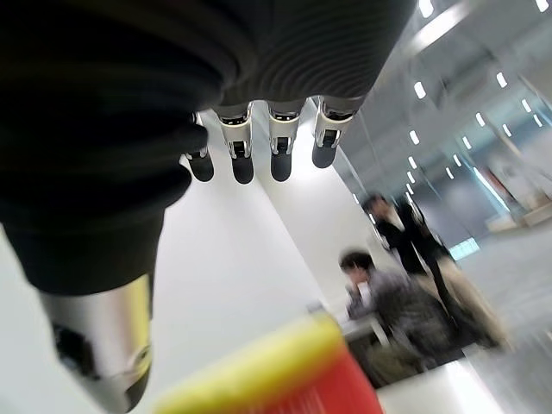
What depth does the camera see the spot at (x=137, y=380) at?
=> 9 centimetres
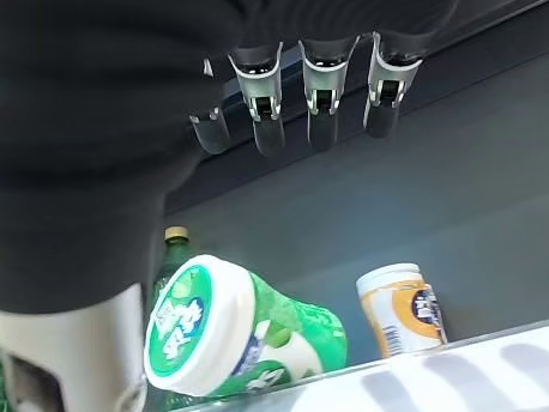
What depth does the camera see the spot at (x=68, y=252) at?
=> 6 centimetres
